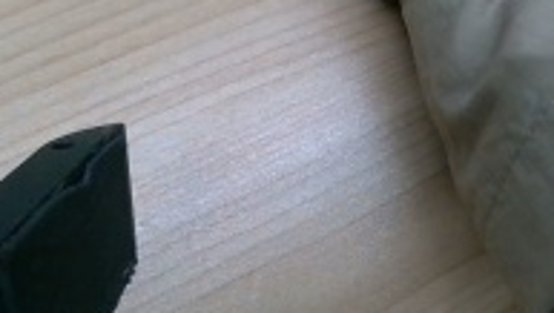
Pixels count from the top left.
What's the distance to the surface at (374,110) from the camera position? 152mm
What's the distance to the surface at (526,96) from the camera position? 93mm
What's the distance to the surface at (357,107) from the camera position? 153mm
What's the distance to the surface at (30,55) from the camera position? 160mm
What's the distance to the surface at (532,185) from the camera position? 91mm
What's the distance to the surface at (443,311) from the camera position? 131mm
